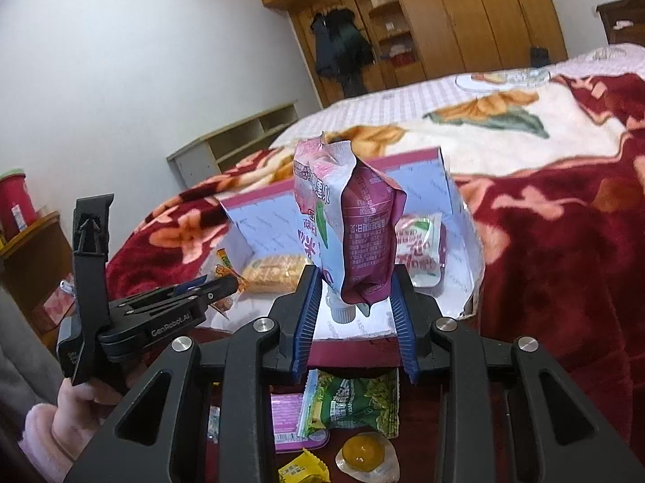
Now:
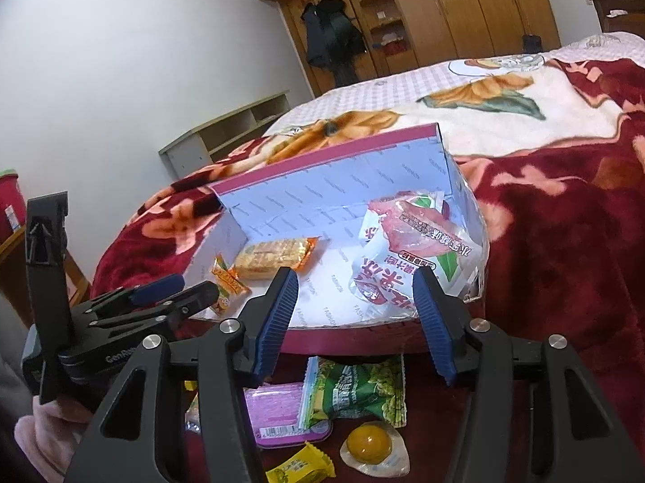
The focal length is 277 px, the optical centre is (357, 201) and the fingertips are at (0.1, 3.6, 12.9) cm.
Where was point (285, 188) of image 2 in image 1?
[292, 205]
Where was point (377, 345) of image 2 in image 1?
[378, 358]
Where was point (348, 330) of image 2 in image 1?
[351, 343]
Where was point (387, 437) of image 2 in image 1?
[380, 447]
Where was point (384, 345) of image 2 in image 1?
[384, 357]
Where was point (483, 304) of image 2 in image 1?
[477, 323]
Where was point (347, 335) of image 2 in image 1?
[349, 347]
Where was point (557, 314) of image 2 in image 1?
[546, 336]
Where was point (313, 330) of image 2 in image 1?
[318, 342]
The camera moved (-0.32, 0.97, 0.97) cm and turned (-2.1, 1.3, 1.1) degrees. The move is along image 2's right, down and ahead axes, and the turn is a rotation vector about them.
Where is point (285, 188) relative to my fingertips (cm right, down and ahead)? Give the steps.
In image 1: (292, 205)
Lens distortion: small
With the camera's turn undone = (292, 205) rotated by (2.1, -1.3, -1.1) degrees = (285, 196)
Parallax in y = 196 - 188 = 8 px, too small to triangulate
Depth: about 30.1 cm
Right of the camera: about -8.0 cm
Down from the camera: about -1.5 cm
From the fingertips = (right, down, depth) - fingertips = (-8.0, -1.5, 30.1) - (0.1, 3.6, 12.9) = (-8.1, -5.1, 17.2) cm
If I closed now, would that point be between the fingertips? no
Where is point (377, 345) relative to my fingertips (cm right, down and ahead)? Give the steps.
In image 1: (378, 358)
Lens distortion: too large to triangulate
Depth: about 15.3 cm
Right of the camera: about 1.3 cm
Down from the camera: about 8.9 cm
From the fingertips = (right, down, depth) - fingertips = (1.3, 8.9, 15.3) - (0.1, 3.6, 12.9) = (1.2, 5.3, 2.4) cm
If I closed now, would that point be between the fingertips? no
